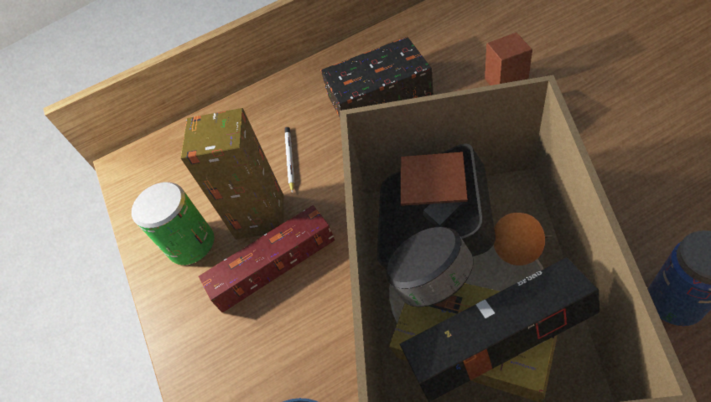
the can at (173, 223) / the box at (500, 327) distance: 43.1 cm.
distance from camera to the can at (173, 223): 67.5 cm.
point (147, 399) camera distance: 142.2 cm.
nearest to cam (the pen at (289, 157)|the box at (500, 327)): The box.
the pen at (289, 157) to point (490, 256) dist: 35.6 cm.
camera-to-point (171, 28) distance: 246.7 cm.
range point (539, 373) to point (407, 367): 17.6 cm.
